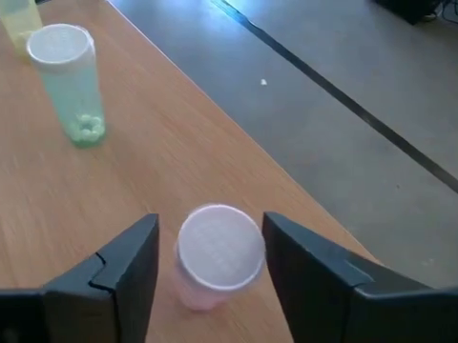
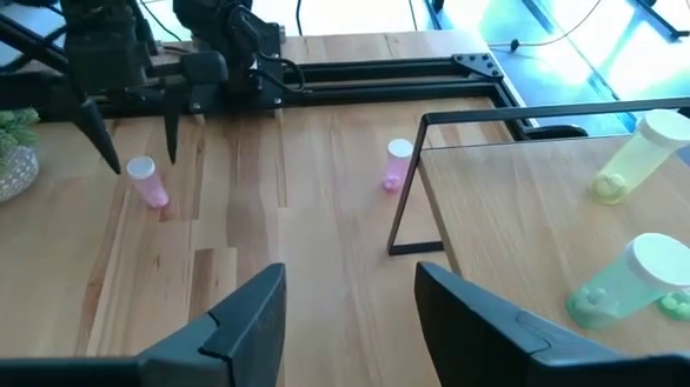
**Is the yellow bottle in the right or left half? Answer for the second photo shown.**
Right.

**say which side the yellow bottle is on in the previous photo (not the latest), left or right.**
Left.

